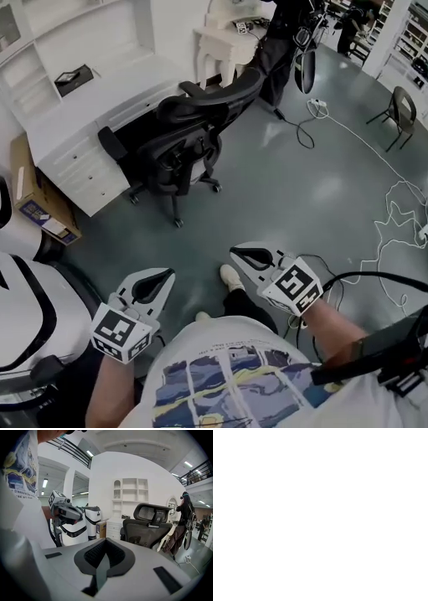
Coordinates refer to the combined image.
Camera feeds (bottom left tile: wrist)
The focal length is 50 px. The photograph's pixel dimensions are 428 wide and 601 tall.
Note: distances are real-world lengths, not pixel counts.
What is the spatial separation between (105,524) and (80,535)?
0.626 meters

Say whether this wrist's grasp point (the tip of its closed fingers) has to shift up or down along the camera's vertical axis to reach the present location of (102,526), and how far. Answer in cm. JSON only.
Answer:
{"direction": "down", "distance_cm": 21.4}

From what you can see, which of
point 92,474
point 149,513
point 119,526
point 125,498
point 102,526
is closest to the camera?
point 149,513

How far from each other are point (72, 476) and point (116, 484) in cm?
135.2

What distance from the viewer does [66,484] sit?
1.067 metres

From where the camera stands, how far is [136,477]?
1.095 meters

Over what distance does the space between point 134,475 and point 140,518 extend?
1.443 metres

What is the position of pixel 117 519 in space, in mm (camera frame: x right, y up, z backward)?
(286, -125, -1281)

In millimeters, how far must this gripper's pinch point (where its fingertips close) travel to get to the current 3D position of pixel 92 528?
1239

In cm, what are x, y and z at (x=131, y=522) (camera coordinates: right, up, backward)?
(21.7, -6.8, -40.7)

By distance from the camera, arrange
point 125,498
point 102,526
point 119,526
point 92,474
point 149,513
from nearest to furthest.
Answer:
1. point 149,513
2. point 119,526
3. point 102,526
4. point 125,498
5. point 92,474

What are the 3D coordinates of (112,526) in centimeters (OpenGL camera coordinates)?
(12.1, -24.2, -104.0)

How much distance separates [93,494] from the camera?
179.9 centimetres

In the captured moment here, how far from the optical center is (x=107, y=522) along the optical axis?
3.516 feet

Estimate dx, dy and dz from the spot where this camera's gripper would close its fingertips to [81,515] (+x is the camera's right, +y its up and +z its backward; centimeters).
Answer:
(-9.5, 4.8, -8.7)

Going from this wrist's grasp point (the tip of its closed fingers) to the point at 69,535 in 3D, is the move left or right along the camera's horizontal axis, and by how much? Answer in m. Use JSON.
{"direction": "left", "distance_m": 0.569}

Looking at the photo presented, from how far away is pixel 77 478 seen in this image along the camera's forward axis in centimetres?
182.9

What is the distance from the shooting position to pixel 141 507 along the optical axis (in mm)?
358

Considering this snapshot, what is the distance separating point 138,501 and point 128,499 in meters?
0.296

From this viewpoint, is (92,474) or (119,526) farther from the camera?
(92,474)

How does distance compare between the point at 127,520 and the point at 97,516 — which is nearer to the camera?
the point at 127,520

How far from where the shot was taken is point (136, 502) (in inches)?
46.88

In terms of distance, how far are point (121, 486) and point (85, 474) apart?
5.008 feet

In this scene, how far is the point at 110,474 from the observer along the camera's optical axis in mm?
1404

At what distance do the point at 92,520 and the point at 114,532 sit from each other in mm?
617

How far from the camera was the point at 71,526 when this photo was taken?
666mm

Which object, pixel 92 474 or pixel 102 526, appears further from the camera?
pixel 92 474
